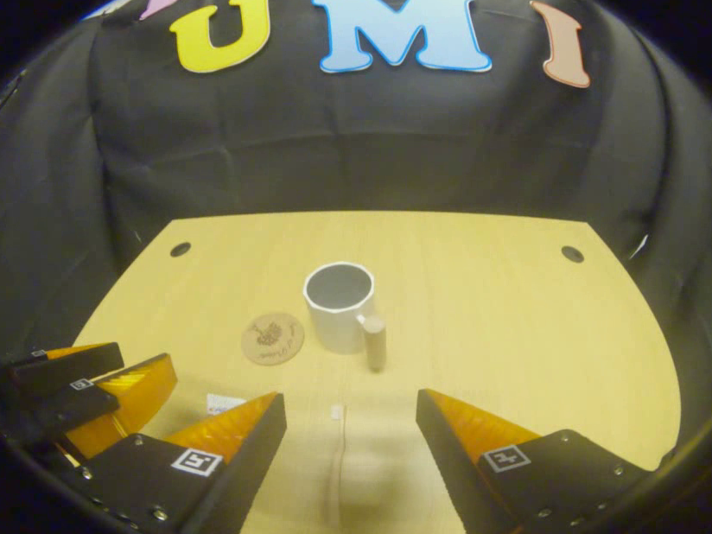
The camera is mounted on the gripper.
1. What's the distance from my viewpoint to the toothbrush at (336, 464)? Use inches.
about 9.0 in
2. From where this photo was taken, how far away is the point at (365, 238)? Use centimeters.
about 55.6 cm
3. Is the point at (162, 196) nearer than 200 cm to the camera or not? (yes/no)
yes
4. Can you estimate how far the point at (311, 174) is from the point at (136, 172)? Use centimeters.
about 61.2 cm
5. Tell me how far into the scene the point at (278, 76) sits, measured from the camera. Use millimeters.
about 466 mm
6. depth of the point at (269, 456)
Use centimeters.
about 10.0 cm
